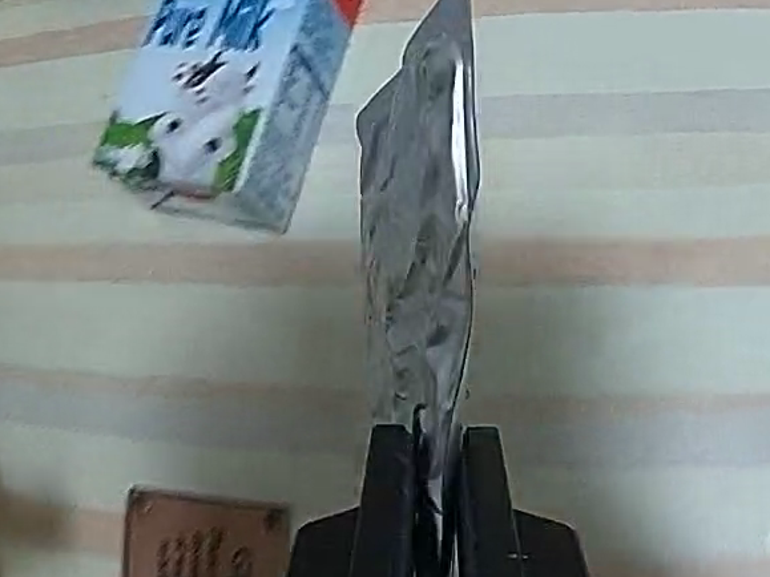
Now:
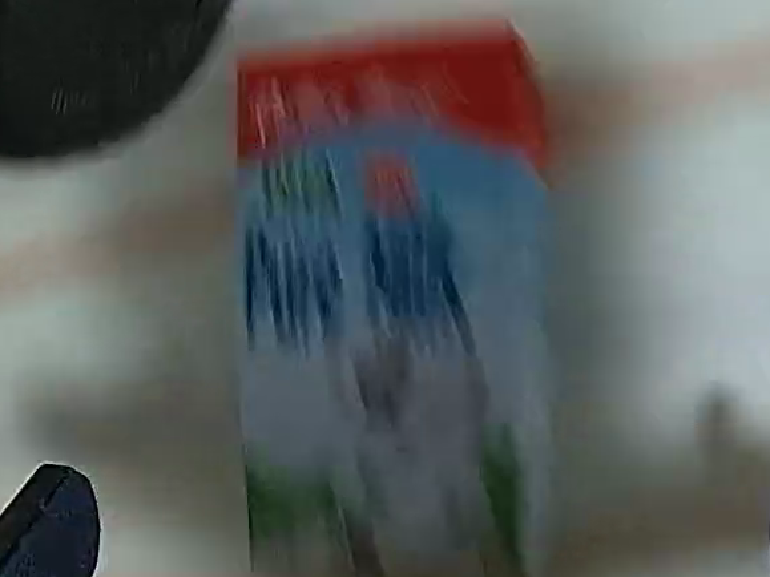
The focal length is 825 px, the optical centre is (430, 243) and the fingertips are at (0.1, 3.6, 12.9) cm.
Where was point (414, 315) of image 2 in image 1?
[232, 46]
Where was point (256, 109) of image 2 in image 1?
out of view
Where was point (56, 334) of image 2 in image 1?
[42, 83]
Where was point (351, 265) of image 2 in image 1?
[212, 16]
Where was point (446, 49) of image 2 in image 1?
out of view
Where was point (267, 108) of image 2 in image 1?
out of view
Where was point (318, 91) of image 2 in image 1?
out of view
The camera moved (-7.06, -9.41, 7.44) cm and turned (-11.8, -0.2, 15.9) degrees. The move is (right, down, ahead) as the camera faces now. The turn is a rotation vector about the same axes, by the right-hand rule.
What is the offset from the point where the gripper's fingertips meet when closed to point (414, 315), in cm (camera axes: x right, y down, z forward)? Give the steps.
Match in image 1: (232, 46)
Lens distortion: small
Corrected for the turn = (232, 46) rotated by (11.8, 0.2, -15.9) degrees = (148, -75)
Disparity in y = -75 - 315 = -390 px
Pixels from centre = -75 - 243 = -318 px
Depth = (focal length * move down - pixels from centre * move ahead) / disparity = (825 * (-9.41) - (-318) * 7.44) / (-390) = (-7763.25 - (-2365.92)) / (-390) = -5397.33 / (-390) = 13.8 cm
Right of the camera = (x - centre x) * depth / focal length = (414 - 430) * 13.8 / 825 = -0.3 cm
Down from the camera = (y - centre y) * depth / focal length = (315 - 243) * 13.8 / 825 = 1.2 cm
Offset = (right, down, depth) - fingertips = (-0.3, 1.2, 13.8) - (0.1, 3.6, 12.9) = (-0.4, -2.4, 0.9) cm
Is that point where the fingertips would close? no
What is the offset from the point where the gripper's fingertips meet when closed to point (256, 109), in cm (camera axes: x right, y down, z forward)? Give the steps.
Match in image 1: out of view, so can't triangulate
Depth by eye: about 14.2 cm
Right of the camera = (x - centre x) * depth / focal length = (256 - 430) * 14.2 / 825 = -3.0 cm
Down from the camera = (y - centre y) * depth / focal length = (109 - 243) * 14.2 / 825 = -2.3 cm
Offset = (right, down, depth) - fingertips = (-3.0, -2.3, 14.2) - (0.1, 3.6, 12.9) = (-3.1, -5.9, 1.3) cm
Is that point where the fingertips would close? no
